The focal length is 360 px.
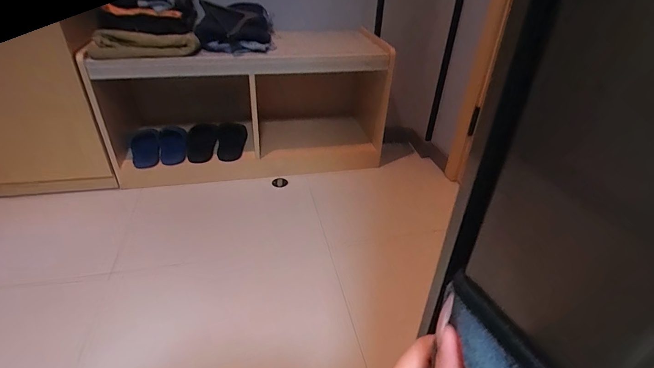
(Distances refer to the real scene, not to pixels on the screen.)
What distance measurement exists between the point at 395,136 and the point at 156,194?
42.39 inches

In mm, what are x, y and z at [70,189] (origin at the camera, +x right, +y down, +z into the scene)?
(-893, 19, 1232)

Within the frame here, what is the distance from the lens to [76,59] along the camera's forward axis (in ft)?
3.207

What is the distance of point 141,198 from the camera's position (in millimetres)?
1293

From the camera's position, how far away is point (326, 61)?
114.9 cm

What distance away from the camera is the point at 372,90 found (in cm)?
135.7

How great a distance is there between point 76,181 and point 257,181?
24.00 inches

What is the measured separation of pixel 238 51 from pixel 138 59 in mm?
291

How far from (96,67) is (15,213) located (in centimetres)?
59.0

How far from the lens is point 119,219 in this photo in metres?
1.280

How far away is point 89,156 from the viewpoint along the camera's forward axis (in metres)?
1.162

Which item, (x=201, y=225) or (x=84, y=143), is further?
(x=201, y=225)

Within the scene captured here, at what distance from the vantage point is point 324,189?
4.381 ft

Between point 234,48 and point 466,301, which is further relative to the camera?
point 234,48

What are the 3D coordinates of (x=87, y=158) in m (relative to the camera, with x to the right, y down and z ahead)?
(-0.788, -0.085, 1.166)

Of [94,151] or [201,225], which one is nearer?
[94,151]

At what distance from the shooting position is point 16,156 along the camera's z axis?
112.4cm

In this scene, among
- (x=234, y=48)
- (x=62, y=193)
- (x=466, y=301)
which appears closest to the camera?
(x=466, y=301)

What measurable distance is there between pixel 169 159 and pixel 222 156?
181mm

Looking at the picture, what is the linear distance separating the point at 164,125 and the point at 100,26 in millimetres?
456

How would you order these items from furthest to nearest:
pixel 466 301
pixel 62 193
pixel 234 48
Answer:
pixel 62 193
pixel 234 48
pixel 466 301

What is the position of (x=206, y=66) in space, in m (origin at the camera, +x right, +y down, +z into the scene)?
(-0.375, -0.367, 1.105)

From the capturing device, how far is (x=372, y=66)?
123.0 cm
